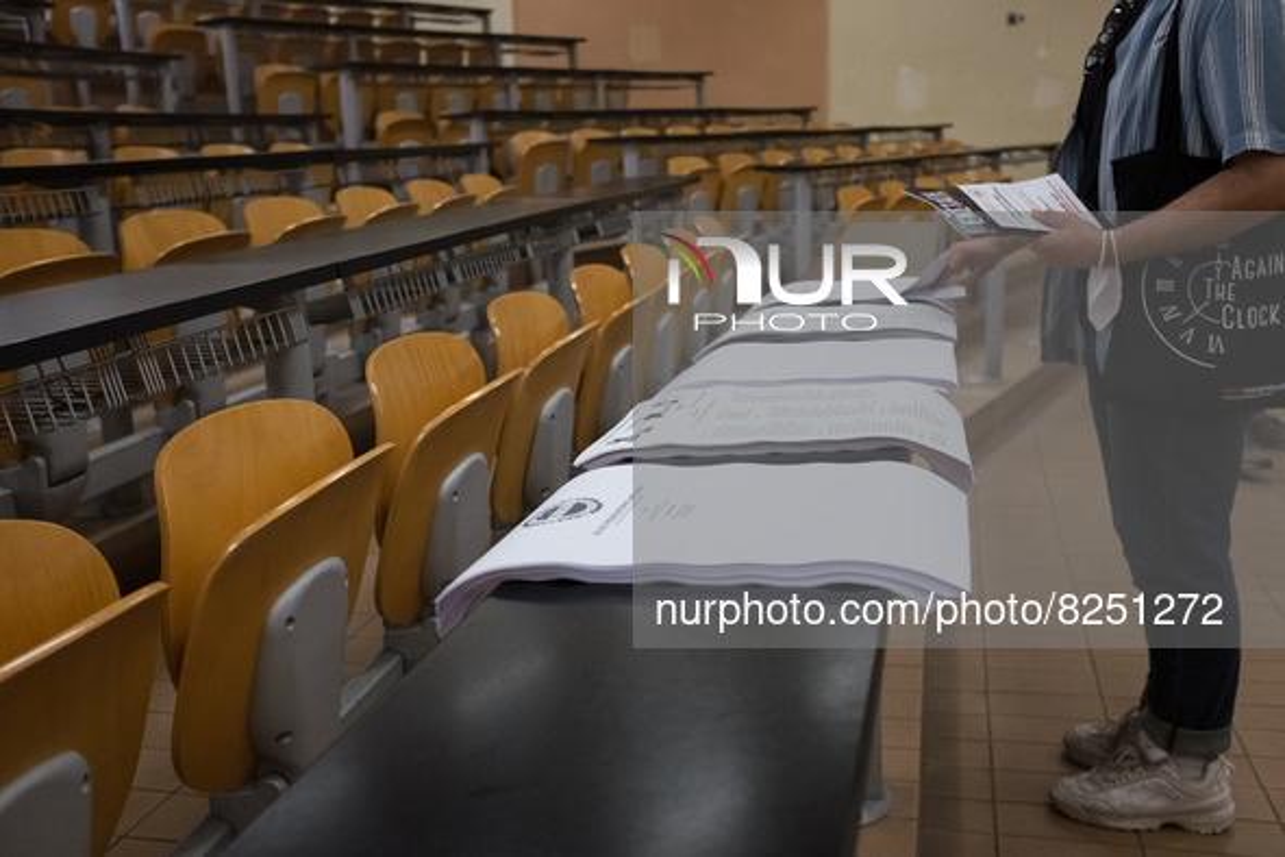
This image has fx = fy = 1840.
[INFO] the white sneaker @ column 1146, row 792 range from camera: 291 centimeters
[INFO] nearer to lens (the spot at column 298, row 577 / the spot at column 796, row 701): the spot at column 796, row 701
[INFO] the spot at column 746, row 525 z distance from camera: 173 centimeters
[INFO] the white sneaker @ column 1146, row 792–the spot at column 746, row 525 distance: 146 centimeters
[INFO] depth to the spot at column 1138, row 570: 278 centimeters
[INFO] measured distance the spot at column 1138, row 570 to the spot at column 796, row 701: 140 centimeters
